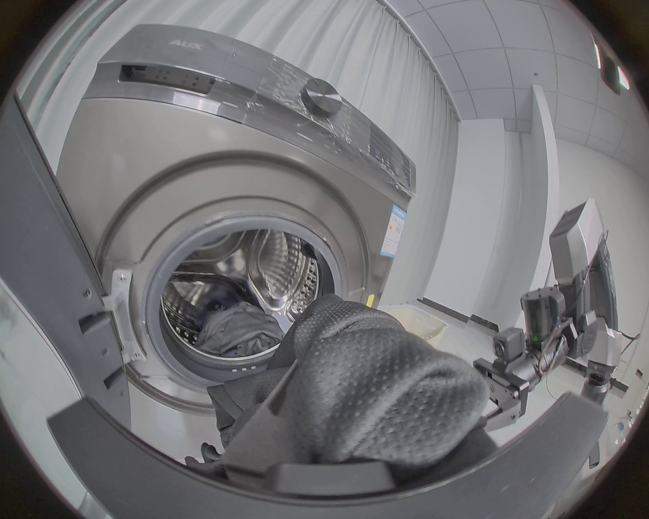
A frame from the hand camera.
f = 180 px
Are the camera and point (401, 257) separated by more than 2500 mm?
No.
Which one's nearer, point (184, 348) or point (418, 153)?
Point (184, 348).
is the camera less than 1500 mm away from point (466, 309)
No.
